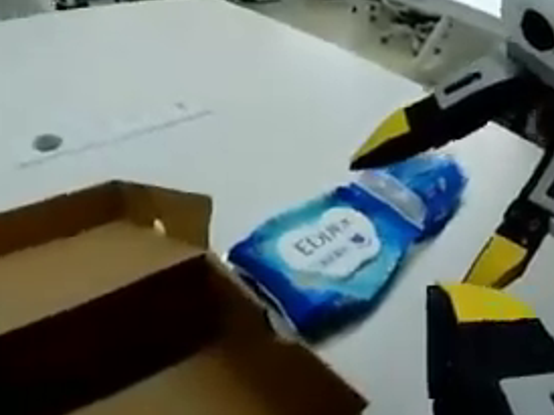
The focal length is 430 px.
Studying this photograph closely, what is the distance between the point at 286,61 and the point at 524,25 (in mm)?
679

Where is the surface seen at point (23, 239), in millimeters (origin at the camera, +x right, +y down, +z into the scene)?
(-224, 40, 339)

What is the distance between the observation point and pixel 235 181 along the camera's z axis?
19.75 inches

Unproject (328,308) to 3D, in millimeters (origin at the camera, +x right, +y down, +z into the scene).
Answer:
(42, 82, 338)

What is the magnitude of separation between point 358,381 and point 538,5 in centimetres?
29.2

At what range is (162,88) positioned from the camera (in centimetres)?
65.2

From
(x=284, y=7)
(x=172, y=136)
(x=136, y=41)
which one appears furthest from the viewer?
(x=284, y=7)

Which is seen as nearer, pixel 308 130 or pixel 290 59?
pixel 308 130

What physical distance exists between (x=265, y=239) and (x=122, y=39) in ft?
2.045

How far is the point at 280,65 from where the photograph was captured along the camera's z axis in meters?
0.793

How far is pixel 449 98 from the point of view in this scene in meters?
0.247

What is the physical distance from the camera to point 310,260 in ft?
1.242

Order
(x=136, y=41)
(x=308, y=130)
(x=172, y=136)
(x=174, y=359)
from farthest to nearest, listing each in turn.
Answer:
(x=136, y=41)
(x=308, y=130)
(x=172, y=136)
(x=174, y=359)

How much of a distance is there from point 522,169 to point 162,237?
57.9 centimetres

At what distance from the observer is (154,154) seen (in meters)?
0.514

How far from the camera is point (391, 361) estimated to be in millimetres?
348

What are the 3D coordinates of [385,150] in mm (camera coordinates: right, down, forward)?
(69, -33, 266)

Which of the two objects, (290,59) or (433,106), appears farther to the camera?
(290,59)

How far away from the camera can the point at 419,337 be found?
1.214 ft

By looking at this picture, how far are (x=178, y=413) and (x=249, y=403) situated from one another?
5.1 centimetres

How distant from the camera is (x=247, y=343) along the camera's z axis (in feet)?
0.969

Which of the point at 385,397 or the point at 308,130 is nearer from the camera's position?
the point at 385,397

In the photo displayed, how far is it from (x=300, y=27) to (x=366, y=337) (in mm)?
3564
